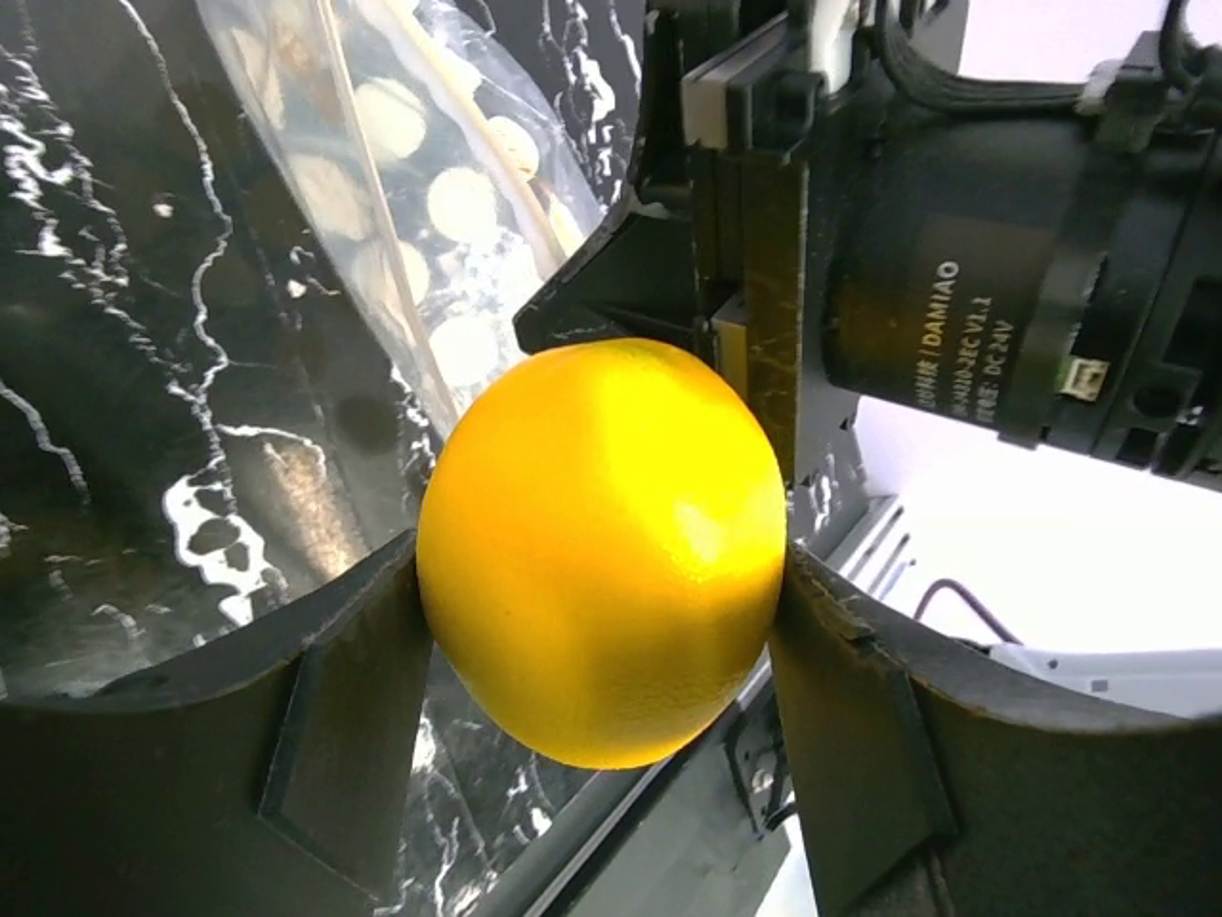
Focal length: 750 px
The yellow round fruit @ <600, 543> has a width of 6.4 cm.
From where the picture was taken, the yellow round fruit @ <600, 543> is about 10.7 cm away.
